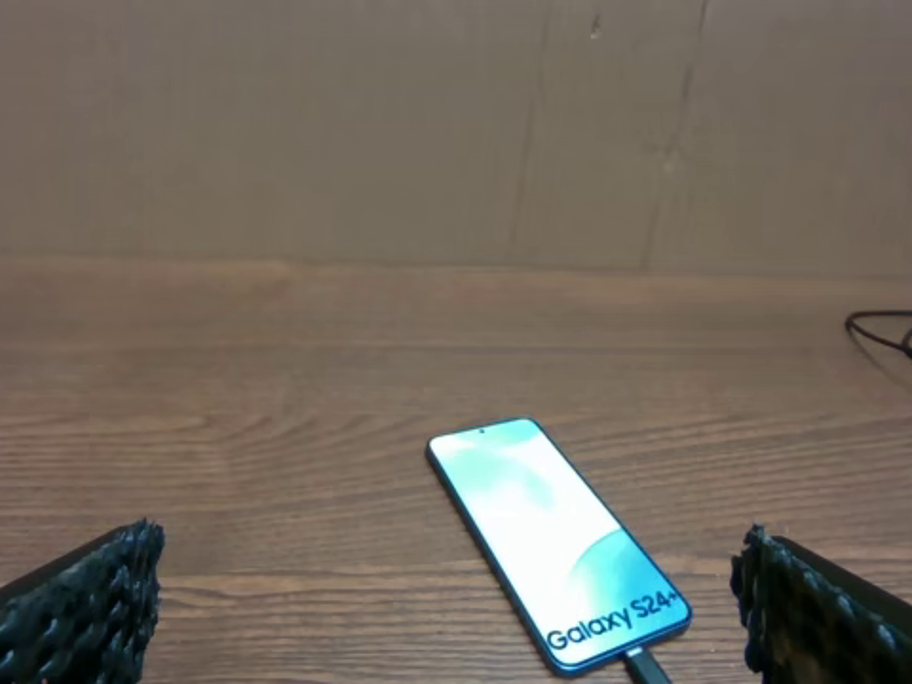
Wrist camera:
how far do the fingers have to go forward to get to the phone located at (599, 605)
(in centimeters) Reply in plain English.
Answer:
The phone located at (599, 605) lies ahead of the gripper tips, along the gripper axis, by 12.8 centimeters.
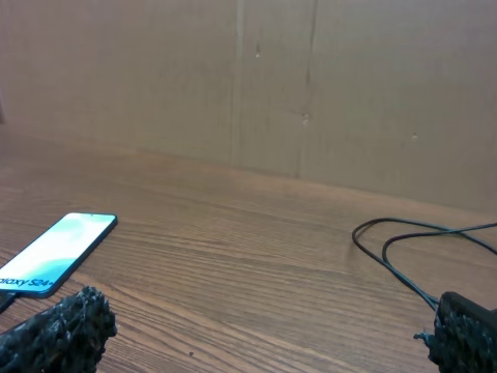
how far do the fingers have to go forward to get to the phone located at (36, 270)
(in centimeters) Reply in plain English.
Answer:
The phone located at (36, 270) lies ahead of the gripper tips, along the gripper axis, by 22.4 centimeters.
